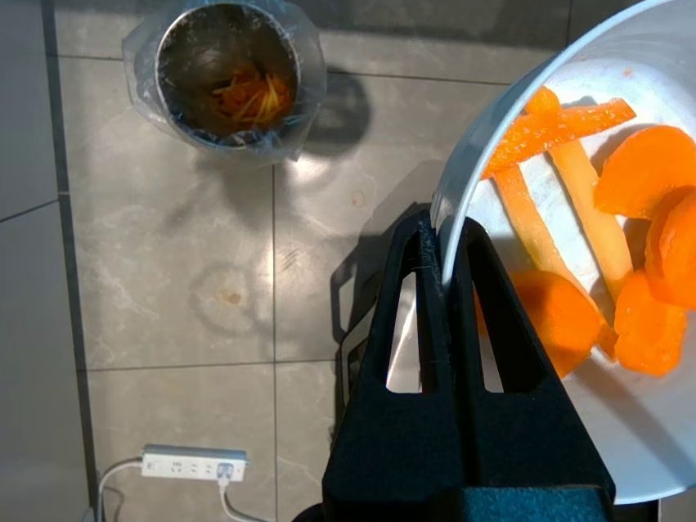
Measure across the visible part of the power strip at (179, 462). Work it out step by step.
Actual size ≈ 21.0 cm
Endpoints: (141, 460), (245, 466)
Apparent size = √((245 - 141)² + (466 - 460)²) = 104 px
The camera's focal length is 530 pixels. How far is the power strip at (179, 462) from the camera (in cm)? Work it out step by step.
Distance = focal length × actual size / apparent size = 530 × 21.0 / 104 = 107.0 cm
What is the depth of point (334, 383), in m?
1.171
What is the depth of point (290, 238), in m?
1.069
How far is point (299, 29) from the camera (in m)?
0.727
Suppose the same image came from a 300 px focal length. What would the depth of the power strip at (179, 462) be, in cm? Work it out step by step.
Distance = focal length × actual size / apparent size = 300 × 21.0 / 104 = 60.6 cm
